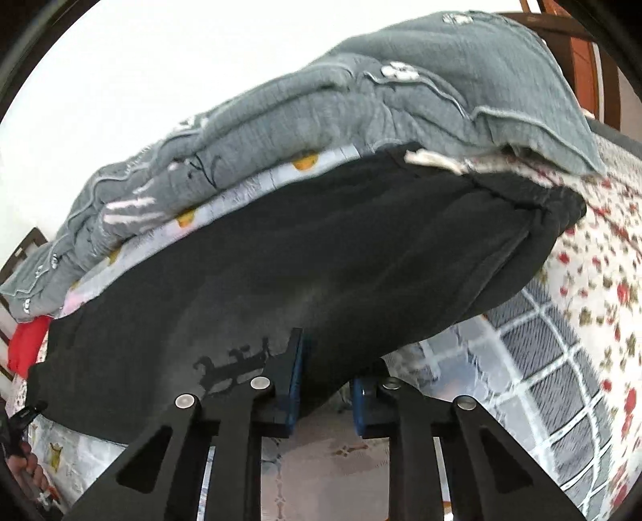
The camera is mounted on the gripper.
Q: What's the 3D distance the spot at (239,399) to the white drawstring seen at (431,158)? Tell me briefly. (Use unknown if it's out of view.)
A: approx 279 millimeters
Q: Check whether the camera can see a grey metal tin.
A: No
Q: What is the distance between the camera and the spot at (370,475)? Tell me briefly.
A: Maybe 89 millimeters.
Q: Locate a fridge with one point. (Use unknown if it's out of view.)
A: unknown
